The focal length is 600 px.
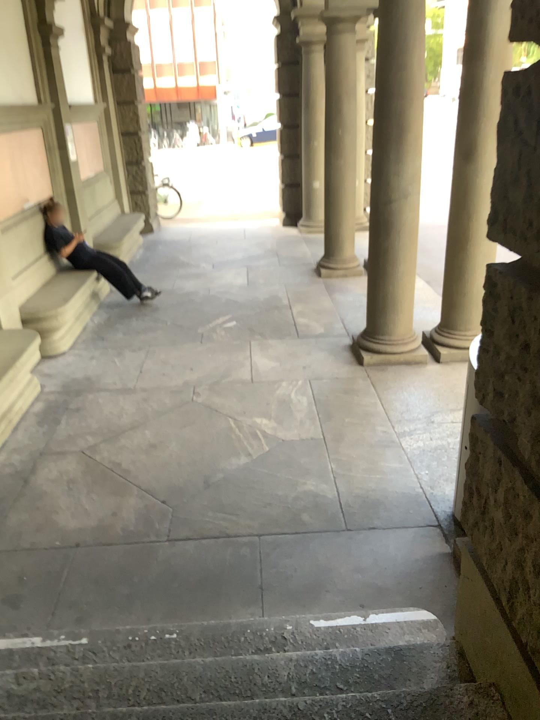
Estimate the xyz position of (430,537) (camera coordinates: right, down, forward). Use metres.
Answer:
(0.86, 0.99, 3.20)

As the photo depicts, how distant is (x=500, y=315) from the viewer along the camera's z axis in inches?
68.1

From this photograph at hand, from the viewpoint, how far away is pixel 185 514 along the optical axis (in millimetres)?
3473

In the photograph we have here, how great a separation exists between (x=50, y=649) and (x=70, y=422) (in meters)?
2.33

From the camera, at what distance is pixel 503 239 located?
164 centimetres

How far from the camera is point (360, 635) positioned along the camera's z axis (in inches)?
94.7

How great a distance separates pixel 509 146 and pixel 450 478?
2548 millimetres

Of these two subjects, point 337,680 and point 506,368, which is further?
point 337,680

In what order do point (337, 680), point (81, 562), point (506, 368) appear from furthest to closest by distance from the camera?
point (81, 562)
point (337, 680)
point (506, 368)

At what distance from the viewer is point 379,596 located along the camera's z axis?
2.82 metres

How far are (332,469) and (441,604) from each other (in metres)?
1.23

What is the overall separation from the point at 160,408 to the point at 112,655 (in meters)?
2.47

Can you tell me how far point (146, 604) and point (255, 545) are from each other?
650mm

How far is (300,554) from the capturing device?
10.3 ft

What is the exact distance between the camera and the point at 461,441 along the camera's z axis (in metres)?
3.28

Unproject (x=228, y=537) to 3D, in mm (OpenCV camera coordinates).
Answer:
(-224, 1010, 3281)

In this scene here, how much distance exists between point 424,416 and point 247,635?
242 centimetres

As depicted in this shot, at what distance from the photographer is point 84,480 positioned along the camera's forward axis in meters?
3.83

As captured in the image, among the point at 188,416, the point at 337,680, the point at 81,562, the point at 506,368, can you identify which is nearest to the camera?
the point at 506,368

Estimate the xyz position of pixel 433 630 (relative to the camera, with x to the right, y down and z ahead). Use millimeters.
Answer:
(673, 1138, 2463)

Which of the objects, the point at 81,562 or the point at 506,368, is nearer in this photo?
the point at 506,368

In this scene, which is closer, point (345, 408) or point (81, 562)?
point (81, 562)

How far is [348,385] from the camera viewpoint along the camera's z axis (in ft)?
16.1
